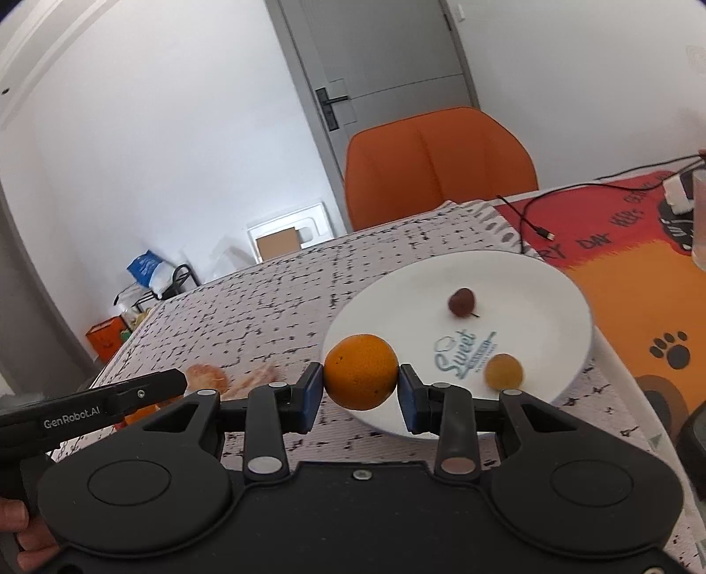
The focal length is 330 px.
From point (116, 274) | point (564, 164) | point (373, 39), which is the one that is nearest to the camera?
point (564, 164)

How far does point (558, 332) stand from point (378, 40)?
1676 mm

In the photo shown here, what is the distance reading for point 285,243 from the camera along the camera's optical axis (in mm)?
1761

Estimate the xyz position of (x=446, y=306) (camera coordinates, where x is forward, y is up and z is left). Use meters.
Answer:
(0.295, -0.014, -0.076)

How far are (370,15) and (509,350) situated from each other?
5.693ft

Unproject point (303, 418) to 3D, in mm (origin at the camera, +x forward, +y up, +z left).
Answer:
(92, -37, 18)

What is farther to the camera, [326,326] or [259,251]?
[259,251]

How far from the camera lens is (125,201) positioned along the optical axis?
1629 millimetres

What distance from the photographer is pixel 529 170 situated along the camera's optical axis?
2.239 feet

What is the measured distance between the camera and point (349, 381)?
11.8 centimetres

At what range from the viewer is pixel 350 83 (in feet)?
4.61

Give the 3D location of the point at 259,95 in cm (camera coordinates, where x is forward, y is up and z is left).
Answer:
(141.9, 100.8, 53.6)

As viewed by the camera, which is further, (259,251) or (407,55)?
(259,251)

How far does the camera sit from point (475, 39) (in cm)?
112.7

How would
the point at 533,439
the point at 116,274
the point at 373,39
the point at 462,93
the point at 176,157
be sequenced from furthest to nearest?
the point at 116,274, the point at 176,157, the point at 462,93, the point at 373,39, the point at 533,439

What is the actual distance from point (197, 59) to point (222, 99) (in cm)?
30.4

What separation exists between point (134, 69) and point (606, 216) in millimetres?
2236

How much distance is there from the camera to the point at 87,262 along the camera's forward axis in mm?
1795

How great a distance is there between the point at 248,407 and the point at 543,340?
0.706 feet

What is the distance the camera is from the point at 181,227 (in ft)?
5.74

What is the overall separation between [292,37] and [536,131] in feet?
4.04

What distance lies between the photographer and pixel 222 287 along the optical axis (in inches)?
21.65

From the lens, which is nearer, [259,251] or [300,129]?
[300,129]
